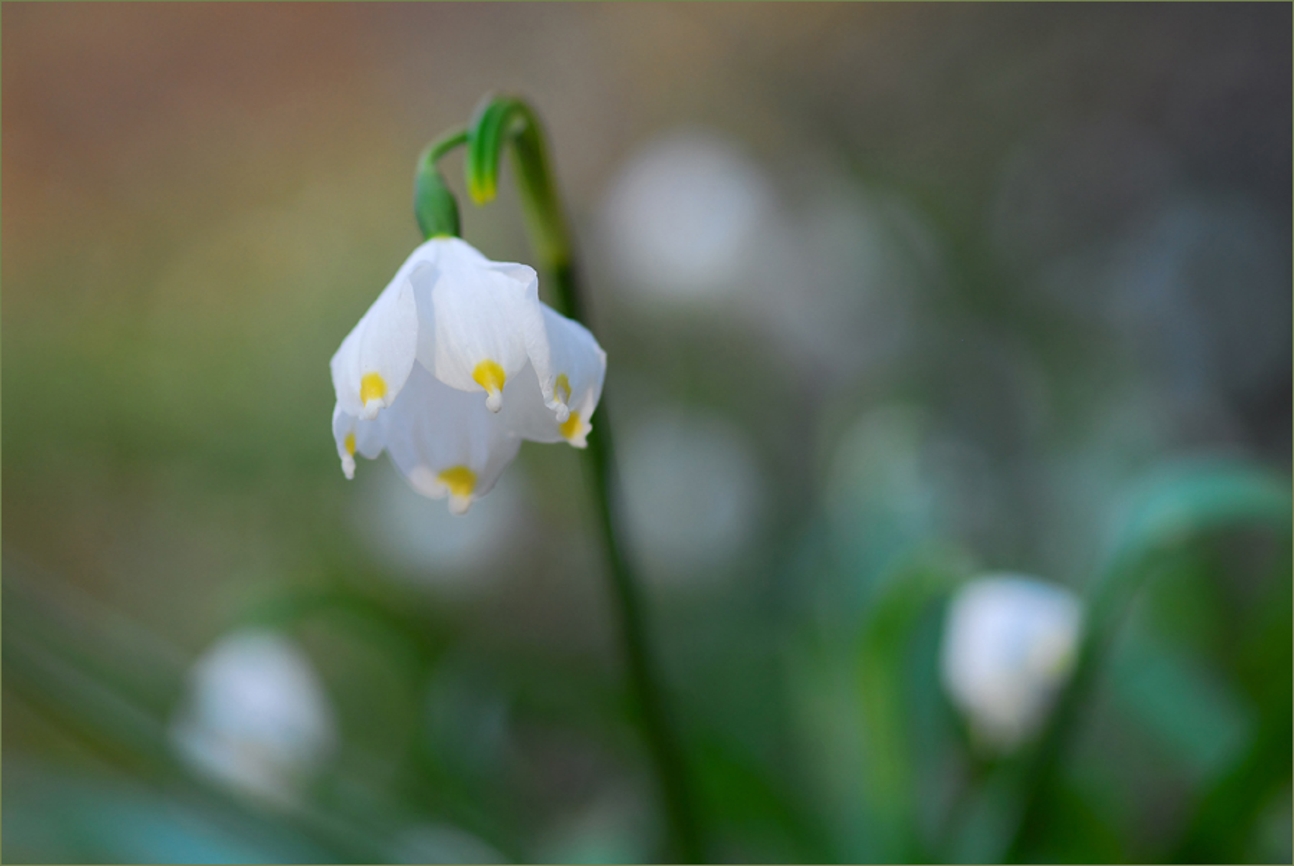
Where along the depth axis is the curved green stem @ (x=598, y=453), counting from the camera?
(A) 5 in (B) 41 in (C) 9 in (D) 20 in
A
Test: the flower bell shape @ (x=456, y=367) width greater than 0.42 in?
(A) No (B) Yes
B
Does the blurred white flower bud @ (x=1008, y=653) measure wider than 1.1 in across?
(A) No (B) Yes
A
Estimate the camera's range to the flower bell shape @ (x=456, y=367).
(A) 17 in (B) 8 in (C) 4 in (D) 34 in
C
